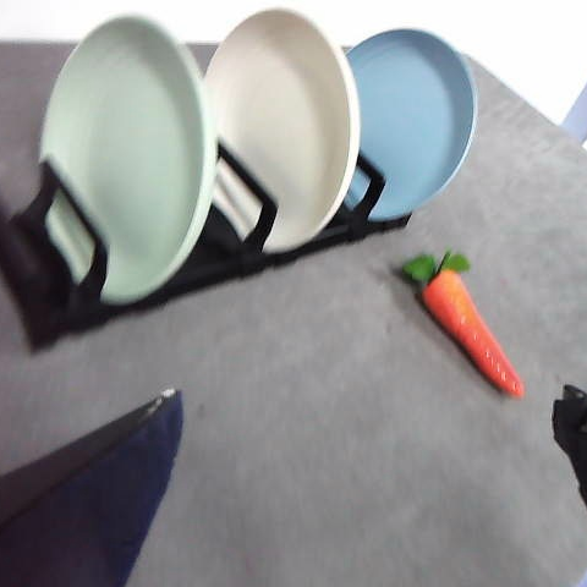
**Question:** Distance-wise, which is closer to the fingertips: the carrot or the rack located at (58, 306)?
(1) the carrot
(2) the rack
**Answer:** (2)

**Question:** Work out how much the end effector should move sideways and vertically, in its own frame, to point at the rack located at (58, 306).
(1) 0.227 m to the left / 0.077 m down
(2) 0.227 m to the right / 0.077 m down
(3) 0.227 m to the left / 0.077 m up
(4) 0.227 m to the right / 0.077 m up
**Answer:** (1)

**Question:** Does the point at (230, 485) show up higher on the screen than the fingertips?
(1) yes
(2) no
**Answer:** (2)

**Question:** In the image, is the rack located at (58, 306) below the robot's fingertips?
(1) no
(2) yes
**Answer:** (1)

